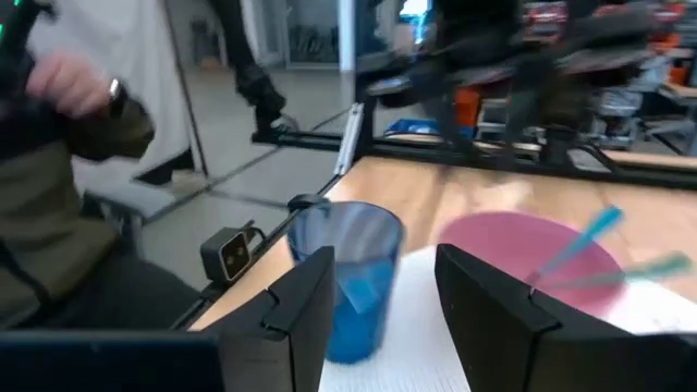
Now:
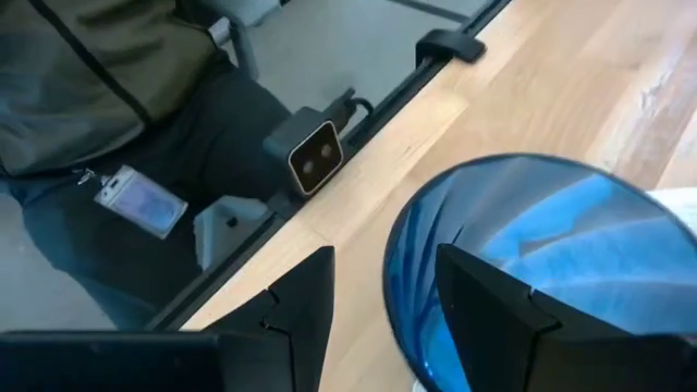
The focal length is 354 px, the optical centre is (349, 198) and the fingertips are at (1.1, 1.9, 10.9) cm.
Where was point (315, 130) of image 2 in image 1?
[234, 235]
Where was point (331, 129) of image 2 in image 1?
[243, 237]
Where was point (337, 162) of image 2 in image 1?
[247, 262]
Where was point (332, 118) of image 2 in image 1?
[243, 231]
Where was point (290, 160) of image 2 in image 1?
[220, 252]
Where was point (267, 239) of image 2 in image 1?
[202, 313]
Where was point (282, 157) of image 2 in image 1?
[215, 249]
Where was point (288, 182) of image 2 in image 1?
[217, 271]
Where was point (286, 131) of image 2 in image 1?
[214, 238]
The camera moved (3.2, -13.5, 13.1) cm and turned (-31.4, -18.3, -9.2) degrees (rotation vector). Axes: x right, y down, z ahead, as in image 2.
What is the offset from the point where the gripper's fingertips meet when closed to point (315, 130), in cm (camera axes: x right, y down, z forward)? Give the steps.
Match in image 1: (234, 235)
Lens distortion: small
Corrected for the turn = (234, 235) rotated by (31.4, 18.3, 9.2) degrees = (359, 21)
Parallax in y = 21 - 130 = -109 px
Pixels from centre = 21 - 198 = -177 px
Depth = (focal length × move down - pixels from centre × move ahead) / parallax = (354 × (-13.5) - (-177) × 13.1) / (-109) = (-4779 - (-2318.7)) / (-109) = -2460.3 / (-109) = 22.6 cm
Right of the camera = (x - centre x) × depth / focal length = (315 - 349) × 22.6 / 354 = -2.2 cm
Down from the camera = (y - centre y) × depth / focal length = (130 - 198) × 22.6 / 354 = -4.3 cm
From the fingertips = (right, down, depth) - fingertips = (-2.2, -4.3, 22.6) - (1.1, 1.9, 10.9) = (-3.3, -6.2, 11.7) cm
Between the fingers? no
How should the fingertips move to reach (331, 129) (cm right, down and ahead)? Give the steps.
Match in image 1: (243, 237)
Lens distortion: small
Corrected for the turn = (243, 237) rotated by (31.4, 18.3, 9.2) degrees = (368, 24)
Parallax in y = 24 - 129 = -105 px
Pixels from centre = 24 - 198 = -174 px
Depth = (focal length × move down - pixels from centre × move ahead) / parallax = (354 × (-13.5) - (-174) × 13.1) / (-105) = (-4779 - (-2279.4)) / (-105) = -2499.6 / (-105) = 23.8 cm
Right of the camera = (x - centre x) × depth / focal length = (331 - 349) × 23.8 / 354 = -1.2 cm
Down from the camera = (y - centre y) × depth / focal length = (129 - 198) × 23.8 / 354 = -4.6 cm
From the fingertips = (right, down, depth) - fingertips = (-1.2, -4.6, 23.8) - (1.1, 1.9, 10.9) = (-2.3, -6.5, 12.9) cm
Between the fingers? no
